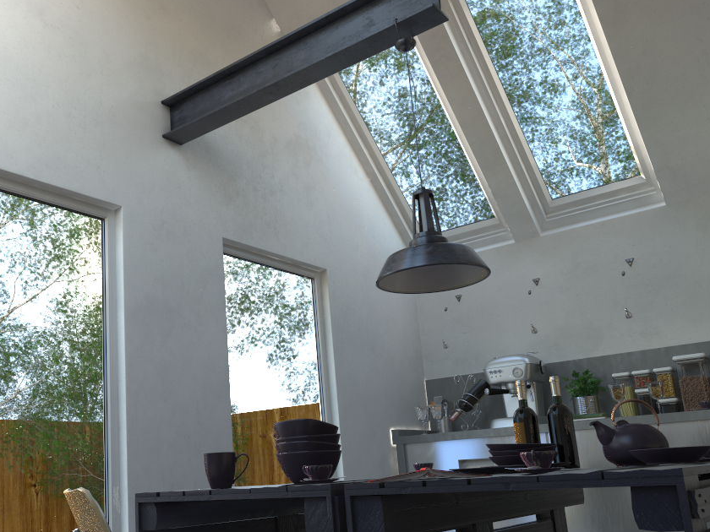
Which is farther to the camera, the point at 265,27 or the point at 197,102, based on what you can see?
the point at 265,27

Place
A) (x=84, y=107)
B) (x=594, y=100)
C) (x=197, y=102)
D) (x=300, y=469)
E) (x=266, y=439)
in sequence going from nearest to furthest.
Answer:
(x=300, y=469) → (x=84, y=107) → (x=197, y=102) → (x=266, y=439) → (x=594, y=100)

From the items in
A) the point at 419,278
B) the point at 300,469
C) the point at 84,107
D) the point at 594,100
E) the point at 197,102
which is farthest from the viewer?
the point at 594,100

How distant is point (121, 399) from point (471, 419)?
2.86m

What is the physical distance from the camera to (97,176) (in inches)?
133

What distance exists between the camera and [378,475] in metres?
4.78

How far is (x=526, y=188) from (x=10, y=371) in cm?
362

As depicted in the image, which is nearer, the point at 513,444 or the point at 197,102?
the point at 513,444

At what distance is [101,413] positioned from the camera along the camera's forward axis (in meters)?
3.19

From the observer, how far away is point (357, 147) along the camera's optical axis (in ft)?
17.9

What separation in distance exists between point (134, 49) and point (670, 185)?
10.8ft

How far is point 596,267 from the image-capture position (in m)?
5.08

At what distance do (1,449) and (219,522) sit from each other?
100 centimetres

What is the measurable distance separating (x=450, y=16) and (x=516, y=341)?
2.18 metres

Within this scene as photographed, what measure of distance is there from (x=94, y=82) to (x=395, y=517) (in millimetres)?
2629

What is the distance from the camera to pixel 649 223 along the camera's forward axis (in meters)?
4.95

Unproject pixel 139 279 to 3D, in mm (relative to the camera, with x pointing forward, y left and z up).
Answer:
(3451, 1030, -64)

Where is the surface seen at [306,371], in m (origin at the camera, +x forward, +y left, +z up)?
(4.52, 0.31, -0.65)

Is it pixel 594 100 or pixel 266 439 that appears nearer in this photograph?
pixel 266 439

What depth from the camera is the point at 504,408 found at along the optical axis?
5221 millimetres

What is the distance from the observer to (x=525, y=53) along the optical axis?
4.81 m

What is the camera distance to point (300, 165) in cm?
485

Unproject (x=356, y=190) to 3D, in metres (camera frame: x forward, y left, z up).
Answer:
(5.38, -0.01, 0.54)
